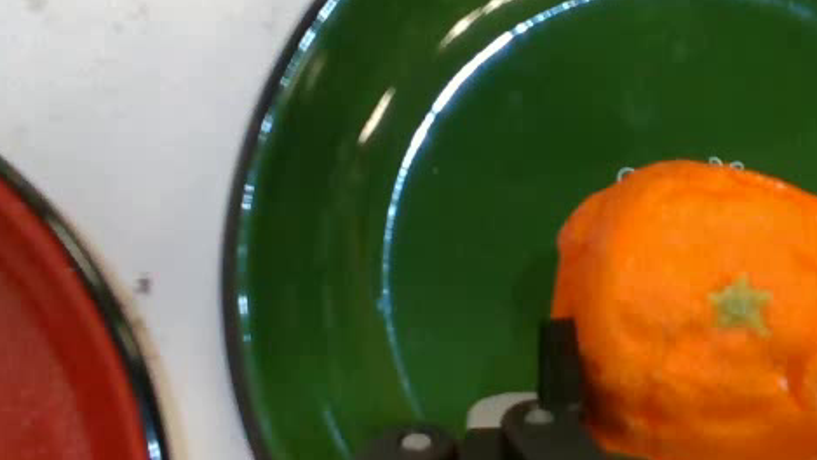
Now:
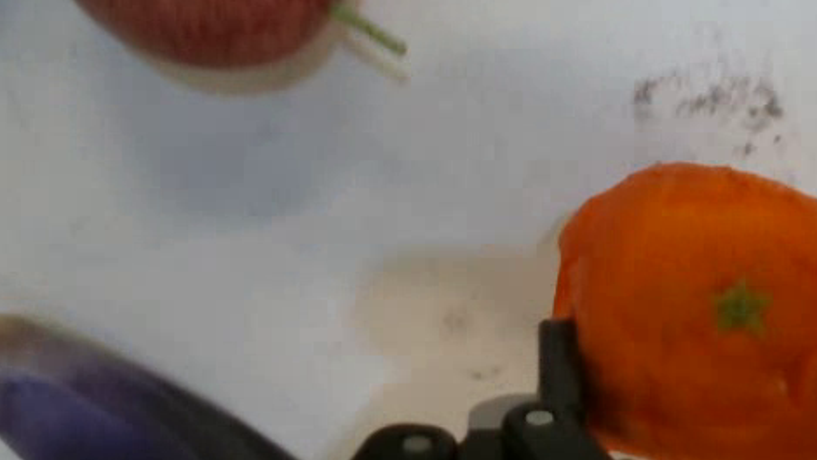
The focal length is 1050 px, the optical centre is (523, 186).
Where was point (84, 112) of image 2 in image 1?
out of view
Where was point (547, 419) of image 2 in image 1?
on the gripper
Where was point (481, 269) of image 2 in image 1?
out of view
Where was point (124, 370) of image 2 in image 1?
out of view
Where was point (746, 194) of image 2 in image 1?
moved
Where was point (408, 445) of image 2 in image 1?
on the gripper
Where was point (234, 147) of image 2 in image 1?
out of view
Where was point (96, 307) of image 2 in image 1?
out of view
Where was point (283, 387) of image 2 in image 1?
out of view
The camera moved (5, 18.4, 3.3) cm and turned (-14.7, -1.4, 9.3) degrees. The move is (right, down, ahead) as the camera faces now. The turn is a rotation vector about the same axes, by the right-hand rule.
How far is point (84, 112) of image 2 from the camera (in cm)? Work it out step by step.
Same point in image 1: out of view, so can't triangulate
Estimated depth ≈ 26.2 cm
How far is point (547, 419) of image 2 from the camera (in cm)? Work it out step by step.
Same point in image 1: it moves with the camera, so can't triangulate
Estimated depth ≈ 13.6 cm
